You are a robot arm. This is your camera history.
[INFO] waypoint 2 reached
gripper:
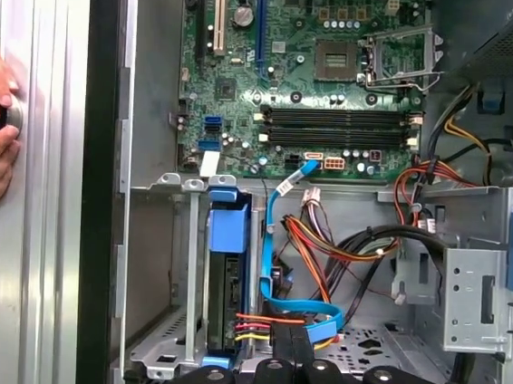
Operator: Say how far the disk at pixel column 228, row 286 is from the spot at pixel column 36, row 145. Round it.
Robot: 31 centimeters
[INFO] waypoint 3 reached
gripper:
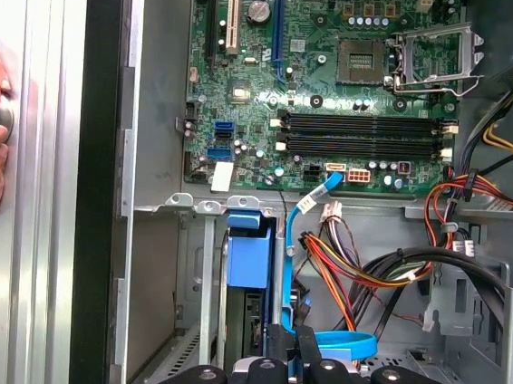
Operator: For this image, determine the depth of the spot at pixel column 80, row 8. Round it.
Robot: 37 centimeters
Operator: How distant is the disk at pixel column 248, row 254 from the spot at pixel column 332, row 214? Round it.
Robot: 15 centimeters
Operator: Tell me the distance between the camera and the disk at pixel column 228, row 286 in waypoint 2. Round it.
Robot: 23 centimeters
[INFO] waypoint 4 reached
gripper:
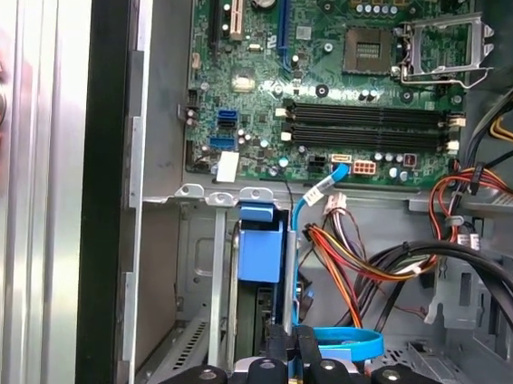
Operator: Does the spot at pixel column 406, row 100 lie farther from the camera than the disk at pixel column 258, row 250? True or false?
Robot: true
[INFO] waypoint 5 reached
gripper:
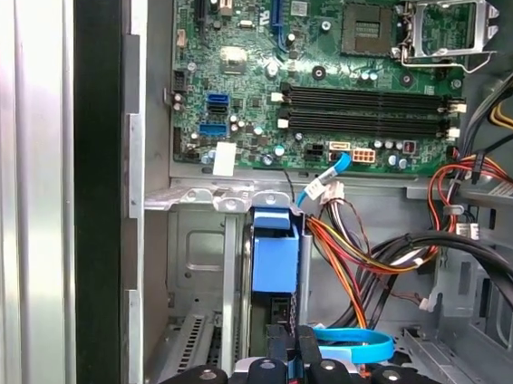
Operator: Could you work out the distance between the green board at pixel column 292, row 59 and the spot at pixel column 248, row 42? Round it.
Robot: 4 centimeters
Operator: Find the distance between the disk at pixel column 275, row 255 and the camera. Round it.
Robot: 17 centimeters
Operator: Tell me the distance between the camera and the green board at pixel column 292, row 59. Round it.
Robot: 30 centimeters
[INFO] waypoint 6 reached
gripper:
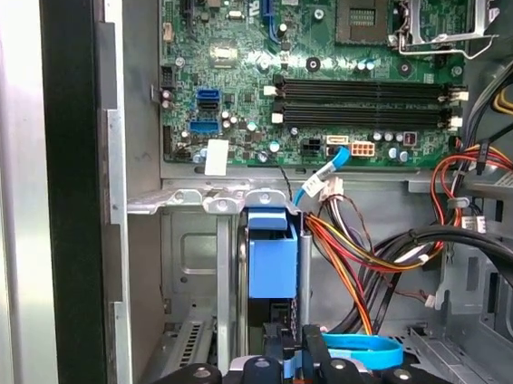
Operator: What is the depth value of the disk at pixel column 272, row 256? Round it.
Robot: 16 centimeters
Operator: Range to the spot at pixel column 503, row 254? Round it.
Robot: 21 centimeters
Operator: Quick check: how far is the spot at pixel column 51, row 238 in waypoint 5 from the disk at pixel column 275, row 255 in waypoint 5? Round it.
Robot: 25 centimeters
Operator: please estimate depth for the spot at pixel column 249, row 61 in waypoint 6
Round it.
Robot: 29 centimeters
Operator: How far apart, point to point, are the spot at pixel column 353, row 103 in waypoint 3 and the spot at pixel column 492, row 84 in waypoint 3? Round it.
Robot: 11 centimeters
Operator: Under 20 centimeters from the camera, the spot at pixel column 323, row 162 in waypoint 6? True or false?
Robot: false
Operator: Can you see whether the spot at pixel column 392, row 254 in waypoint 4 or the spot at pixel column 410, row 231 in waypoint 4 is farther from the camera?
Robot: the spot at pixel column 410, row 231 in waypoint 4
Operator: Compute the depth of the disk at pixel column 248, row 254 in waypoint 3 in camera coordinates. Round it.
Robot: 19 centimeters
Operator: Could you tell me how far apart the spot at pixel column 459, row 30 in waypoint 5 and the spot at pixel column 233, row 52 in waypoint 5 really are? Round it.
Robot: 19 centimeters
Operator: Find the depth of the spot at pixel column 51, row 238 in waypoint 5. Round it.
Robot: 33 centimeters
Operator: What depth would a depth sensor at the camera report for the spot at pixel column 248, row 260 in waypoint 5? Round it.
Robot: 18 centimeters
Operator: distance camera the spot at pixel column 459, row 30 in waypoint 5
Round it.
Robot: 30 centimeters
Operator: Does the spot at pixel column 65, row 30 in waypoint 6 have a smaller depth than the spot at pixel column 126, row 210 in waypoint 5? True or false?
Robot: true
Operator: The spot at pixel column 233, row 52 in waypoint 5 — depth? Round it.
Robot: 30 centimeters
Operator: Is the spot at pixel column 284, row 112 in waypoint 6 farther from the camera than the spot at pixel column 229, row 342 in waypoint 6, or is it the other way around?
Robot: the spot at pixel column 284, row 112 in waypoint 6
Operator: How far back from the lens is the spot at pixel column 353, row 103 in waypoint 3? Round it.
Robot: 32 centimeters
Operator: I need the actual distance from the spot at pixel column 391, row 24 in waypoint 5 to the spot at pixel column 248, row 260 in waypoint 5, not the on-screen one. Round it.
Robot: 24 centimeters
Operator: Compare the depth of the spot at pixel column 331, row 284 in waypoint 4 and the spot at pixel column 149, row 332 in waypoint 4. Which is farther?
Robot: the spot at pixel column 331, row 284 in waypoint 4
